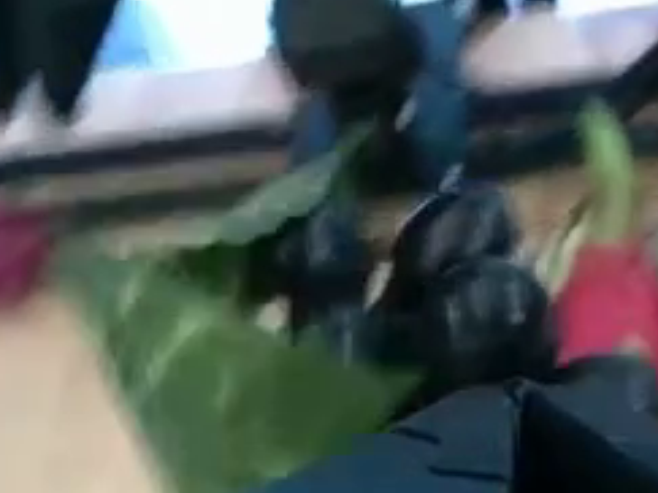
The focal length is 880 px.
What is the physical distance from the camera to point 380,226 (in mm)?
616

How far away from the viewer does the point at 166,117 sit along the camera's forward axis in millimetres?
723

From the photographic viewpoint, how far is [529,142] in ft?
1.969

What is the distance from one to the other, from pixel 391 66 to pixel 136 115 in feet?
0.895

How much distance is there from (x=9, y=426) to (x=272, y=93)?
0.312 metres

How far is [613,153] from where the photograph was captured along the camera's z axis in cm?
40.6

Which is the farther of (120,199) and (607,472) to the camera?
(120,199)

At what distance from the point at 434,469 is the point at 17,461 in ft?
1.806

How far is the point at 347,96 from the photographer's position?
22.30 inches

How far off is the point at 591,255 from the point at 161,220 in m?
0.353

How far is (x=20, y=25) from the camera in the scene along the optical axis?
0.275 meters

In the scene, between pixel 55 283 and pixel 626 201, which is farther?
pixel 55 283

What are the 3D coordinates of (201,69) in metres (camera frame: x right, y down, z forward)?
(-0.103, -0.147, 0.757)

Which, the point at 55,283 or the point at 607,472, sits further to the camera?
the point at 55,283

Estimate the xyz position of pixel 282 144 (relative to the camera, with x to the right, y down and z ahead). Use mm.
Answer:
(-32, -76, 677)

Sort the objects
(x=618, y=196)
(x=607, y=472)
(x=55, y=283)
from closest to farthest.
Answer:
(x=607, y=472)
(x=618, y=196)
(x=55, y=283)

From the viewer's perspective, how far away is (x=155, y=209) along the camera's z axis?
67.5 cm

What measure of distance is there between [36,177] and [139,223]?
0.107m

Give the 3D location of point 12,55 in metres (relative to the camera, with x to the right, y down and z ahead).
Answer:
(-0.094, -0.057, 0.280)

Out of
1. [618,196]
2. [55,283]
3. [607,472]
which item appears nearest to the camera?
[607,472]

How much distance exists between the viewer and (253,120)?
27.28 inches

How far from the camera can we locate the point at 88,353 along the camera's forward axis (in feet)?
1.989

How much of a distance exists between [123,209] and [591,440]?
2.060 ft
